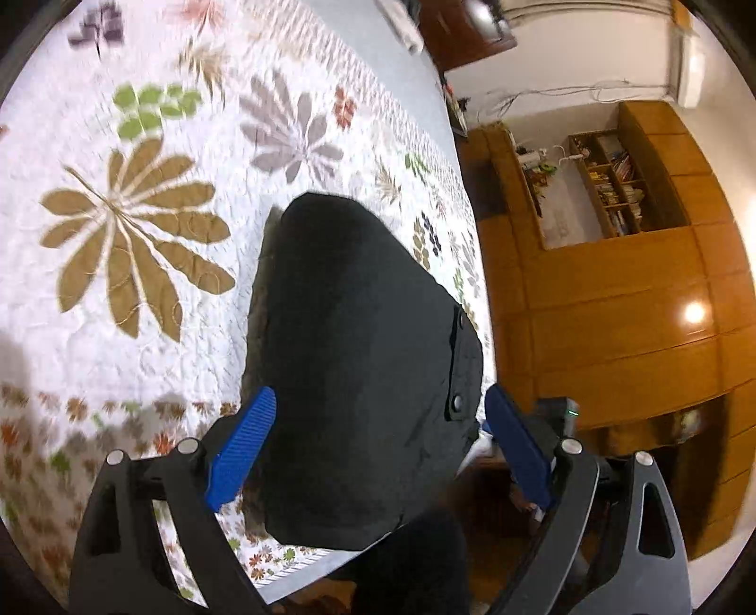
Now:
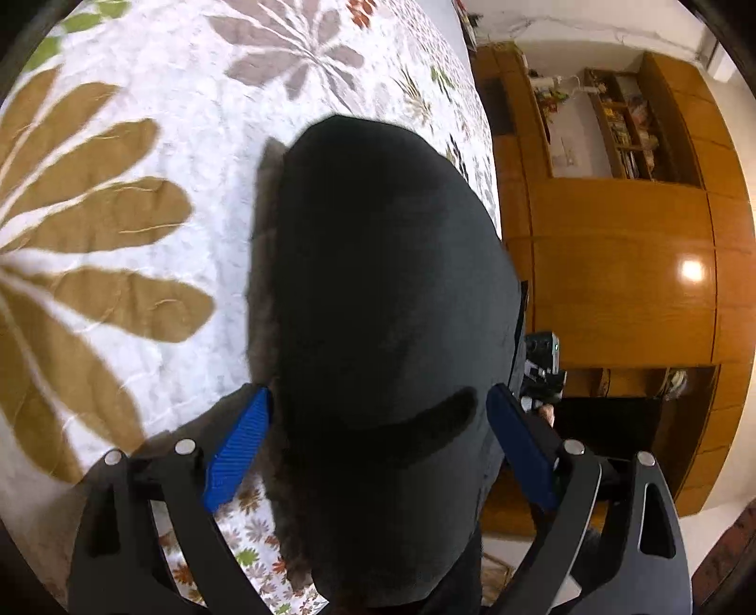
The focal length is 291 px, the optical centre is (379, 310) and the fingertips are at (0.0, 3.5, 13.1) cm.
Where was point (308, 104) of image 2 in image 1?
[299, 186]
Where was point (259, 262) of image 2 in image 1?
[263, 269]
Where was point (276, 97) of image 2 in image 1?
[279, 181]
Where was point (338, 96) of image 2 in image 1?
[321, 182]
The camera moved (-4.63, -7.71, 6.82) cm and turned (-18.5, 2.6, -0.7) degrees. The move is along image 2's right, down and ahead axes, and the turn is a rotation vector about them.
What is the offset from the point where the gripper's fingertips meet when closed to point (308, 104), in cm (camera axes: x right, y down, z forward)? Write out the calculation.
Match in image 1: (299, 186)
Lens distortion: too large to triangulate
Depth: about 13.5 cm
Right of the camera: about -4.1 cm
Down from the camera: about -12.1 cm
From the fingertips = (right, down, depth) - fingertips = (-4.1, -12.1, 13.5) - (0.0, 3.5, 13.1) = (-4.1, -15.6, 0.4) cm
Between the fingers? no
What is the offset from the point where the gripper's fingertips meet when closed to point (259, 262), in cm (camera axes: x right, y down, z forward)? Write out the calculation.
Match in image 1: (263, 269)
Lens distortion: small
Corrected for the turn = (263, 269) rotated by (18.5, -2.6, 0.7) degrees = (235, 161)
Parallax in y = 161 - 262 = -101 px
Pixels from centre = 161 - 310 = -149 px
Depth = (focal length * move down - pixels from centre * move ahead) / parallax = (291 * (-7.71) - (-149) * 6.82) / (-101) = (-2243.61 - (-1016.18)) / (-101) = -1227.43 / (-101) = 12.2 cm
Right of the camera: about -5.3 cm
Down from the camera: about -2.2 cm
From the fingertips = (right, down, depth) - fingertips = (-5.3, -2.2, 12.2) - (0.0, 3.5, 13.1) = (-5.3, -5.7, -0.9) cm
Between the fingers? no
